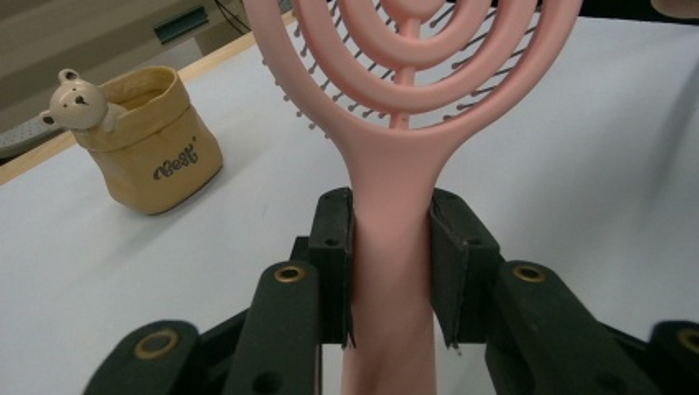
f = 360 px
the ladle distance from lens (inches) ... not in view
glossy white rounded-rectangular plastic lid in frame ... nope
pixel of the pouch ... <154, 139>
